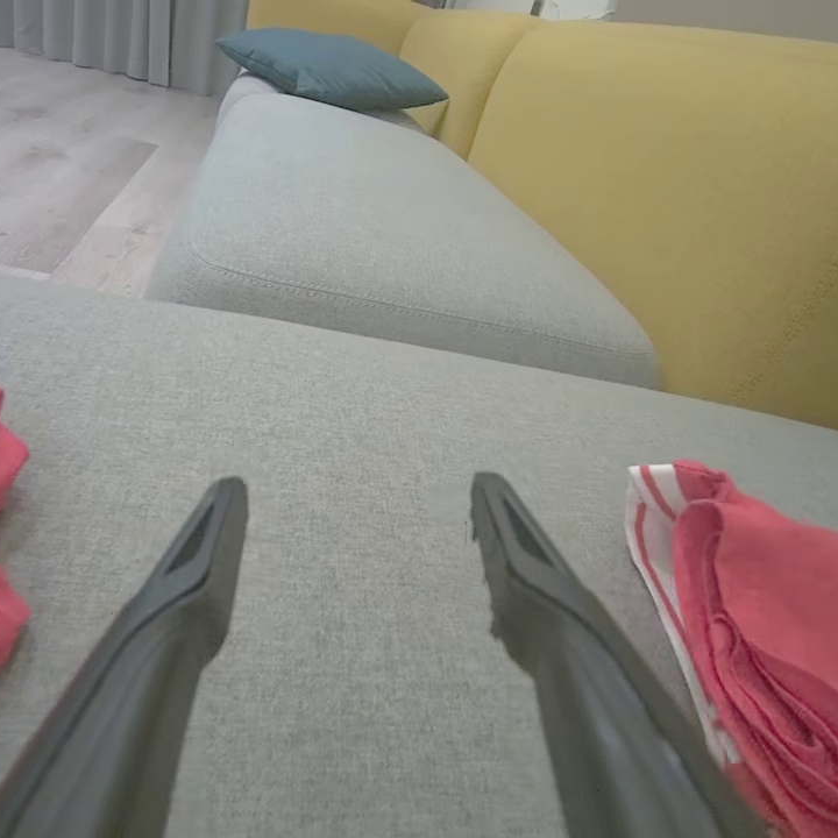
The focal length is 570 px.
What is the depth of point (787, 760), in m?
0.15
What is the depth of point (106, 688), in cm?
6.4
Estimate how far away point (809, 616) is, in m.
0.17
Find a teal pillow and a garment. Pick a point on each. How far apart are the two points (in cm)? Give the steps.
Teal pillow: pixel (331, 68), depth ≈ 140.0 cm
Garment: pixel (831, 652), depth ≈ 16.7 cm
Difference in the image plane ≈ 102.6 cm
Depth difference = 140.0 − 16.7 = 123.3 cm
Straight-line distance = √(difference in the image plane² + depth difference²) = √(102.6² + 123.3²) = 160.4 cm
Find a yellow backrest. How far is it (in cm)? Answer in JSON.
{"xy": [774, 211], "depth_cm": 57.0}
